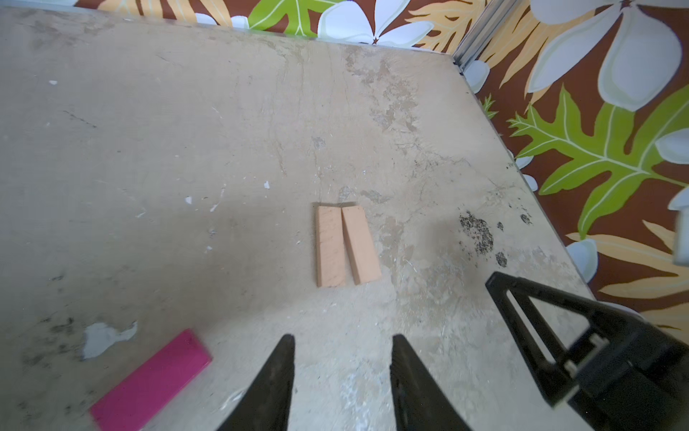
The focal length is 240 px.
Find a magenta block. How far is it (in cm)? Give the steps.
Position in the image: (140, 397)
Edges: (137, 369), (166, 404)
Span in the image = sqrt((166 - 137)**2 + (404 - 369)**2) = 45 px
Physical span ~ 2.9 cm
Depth = focal length * physical span / span in the image = 240 * 2.9 / 45 = 15.5 cm
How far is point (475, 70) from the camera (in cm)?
54.1
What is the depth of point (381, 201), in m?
0.29
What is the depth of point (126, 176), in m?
0.21
